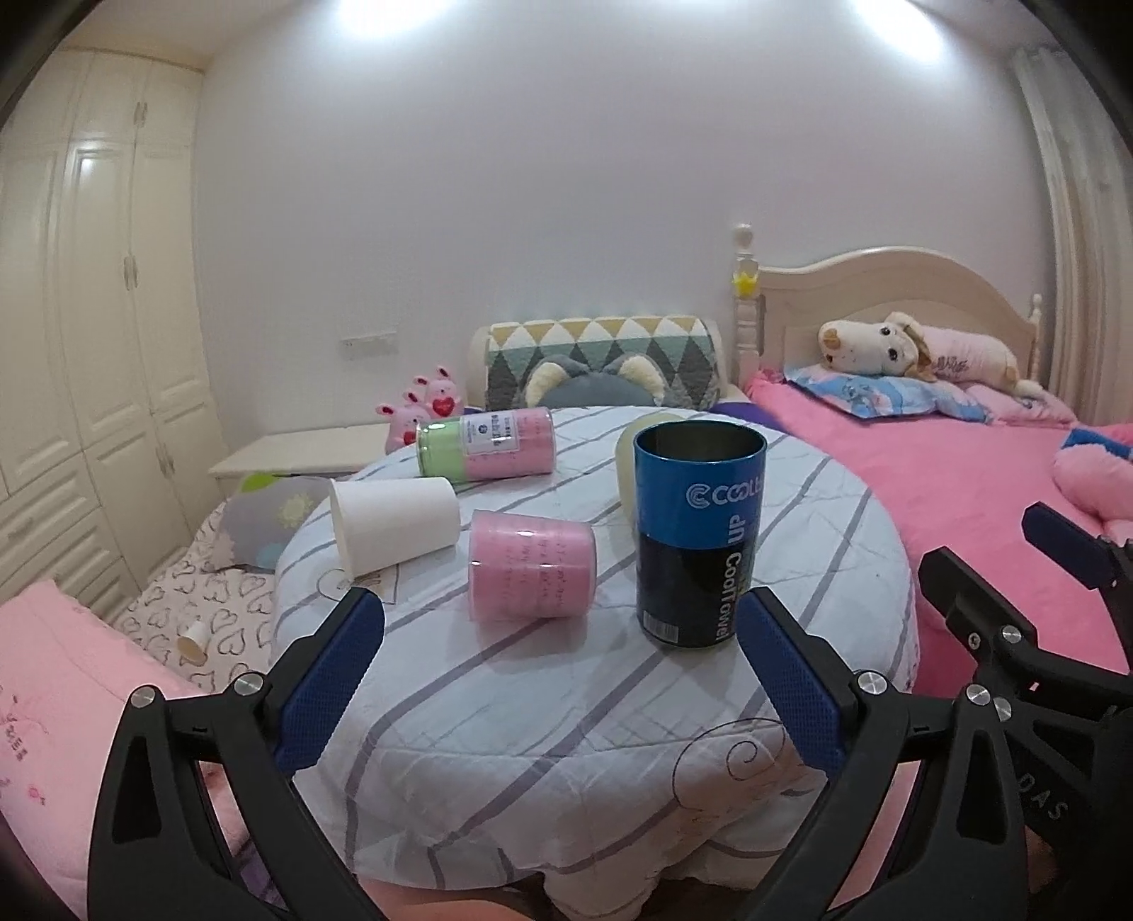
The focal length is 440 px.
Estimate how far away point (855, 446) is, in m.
0.793
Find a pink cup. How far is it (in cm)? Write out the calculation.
Position in the image: (529, 567)
Edges: (469, 565), (595, 565)
Size in the image = 595 - 469 = 126 px
Physical size ≈ 6.6 cm
Depth = focal length · physical size / size in the image = 440 · 6.6 / 126 = 23.0 cm
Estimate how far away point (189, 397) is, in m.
1.419
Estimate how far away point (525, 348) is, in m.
1.219
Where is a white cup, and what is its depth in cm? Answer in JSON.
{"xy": [387, 523], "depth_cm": 27.4}
